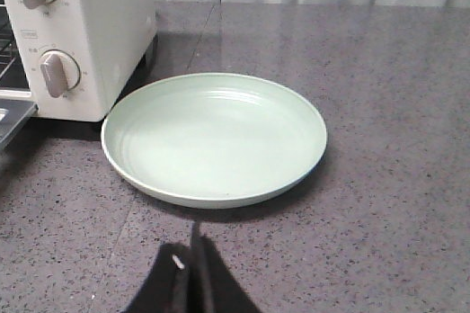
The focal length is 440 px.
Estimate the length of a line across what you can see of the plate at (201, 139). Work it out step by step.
Actual span ~ 18.7 cm
Edge pixels: (101, 140), (325, 140)
Span in the image = 325 - 101 = 224 px
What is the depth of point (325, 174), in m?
0.37
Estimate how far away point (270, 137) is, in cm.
41.1
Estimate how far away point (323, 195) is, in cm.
35.2
